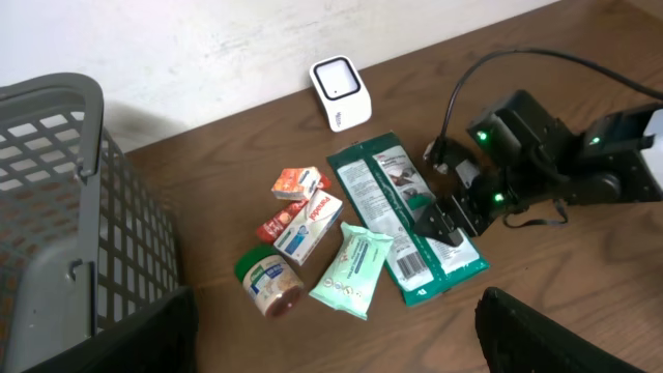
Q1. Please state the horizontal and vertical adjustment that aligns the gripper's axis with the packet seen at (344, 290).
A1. Move the gripper 14 mm to the right and 268 mm down.

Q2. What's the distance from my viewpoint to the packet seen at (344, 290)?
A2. Maybe 474 mm.

